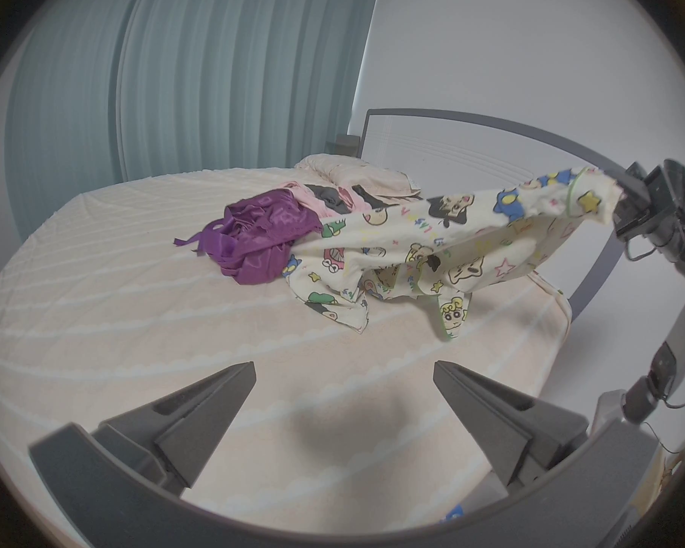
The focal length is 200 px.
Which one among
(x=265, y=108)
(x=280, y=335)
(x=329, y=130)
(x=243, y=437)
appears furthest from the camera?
(x=329, y=130)

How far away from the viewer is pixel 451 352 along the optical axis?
0.833 ft

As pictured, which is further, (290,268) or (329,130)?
(329,130)

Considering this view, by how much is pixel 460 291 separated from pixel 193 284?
1.294 ft

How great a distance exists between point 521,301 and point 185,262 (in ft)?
2.499

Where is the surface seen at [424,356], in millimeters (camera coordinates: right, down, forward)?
(112, 113, 244)

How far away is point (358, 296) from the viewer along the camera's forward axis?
0.309 meters

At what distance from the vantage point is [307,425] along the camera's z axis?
16.1 cm

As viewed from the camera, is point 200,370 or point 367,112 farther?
point 367,112

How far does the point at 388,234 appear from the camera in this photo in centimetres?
22.5

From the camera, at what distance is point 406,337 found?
26.6 cm

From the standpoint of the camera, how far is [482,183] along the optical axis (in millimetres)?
606

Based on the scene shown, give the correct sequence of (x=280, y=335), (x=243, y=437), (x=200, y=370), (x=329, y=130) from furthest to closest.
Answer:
(x=329, y=130), (x=280, y=335), (x=200, y=370), (x=243, y=437)

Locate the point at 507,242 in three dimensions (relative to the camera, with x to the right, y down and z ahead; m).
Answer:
(0.185, -0.035, 0.178)

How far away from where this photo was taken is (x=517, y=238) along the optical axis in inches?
6.69

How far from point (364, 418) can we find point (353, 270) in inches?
7.09

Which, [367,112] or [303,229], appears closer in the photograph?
[303,229]

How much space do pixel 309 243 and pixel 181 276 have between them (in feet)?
0.755

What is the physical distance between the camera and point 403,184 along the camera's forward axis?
87.2 cm

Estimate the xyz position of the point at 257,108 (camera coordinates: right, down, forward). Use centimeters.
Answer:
(-57.6, -111.1, 100.5)

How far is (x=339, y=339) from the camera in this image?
249mm

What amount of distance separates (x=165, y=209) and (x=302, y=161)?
90.0 centimetres

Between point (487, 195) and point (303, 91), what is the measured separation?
1610 mm
